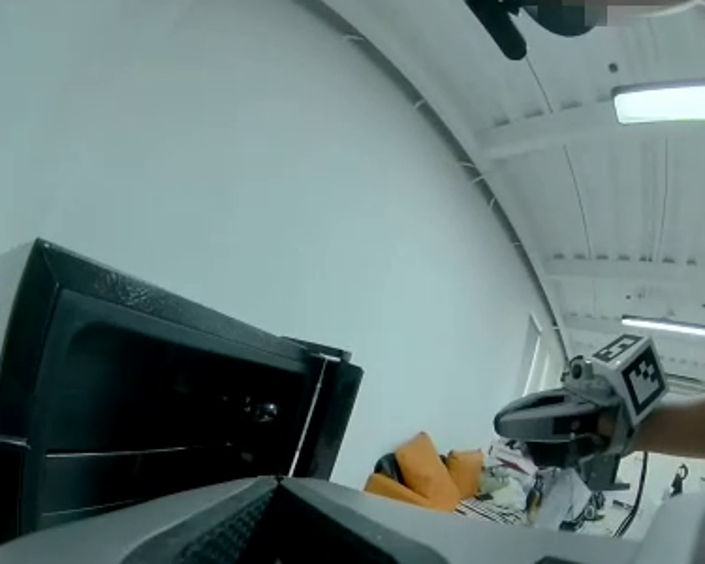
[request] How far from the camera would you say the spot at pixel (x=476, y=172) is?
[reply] 219.1 centimeters.
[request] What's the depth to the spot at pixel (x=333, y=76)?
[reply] 127.8 centimeters.
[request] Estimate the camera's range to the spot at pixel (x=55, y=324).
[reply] 10.1 centimeters.
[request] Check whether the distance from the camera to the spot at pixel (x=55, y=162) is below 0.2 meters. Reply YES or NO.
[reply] NO.
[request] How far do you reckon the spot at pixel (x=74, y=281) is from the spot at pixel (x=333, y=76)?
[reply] 153.5 centimeters.
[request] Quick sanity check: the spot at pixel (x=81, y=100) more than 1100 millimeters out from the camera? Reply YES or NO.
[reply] NO.
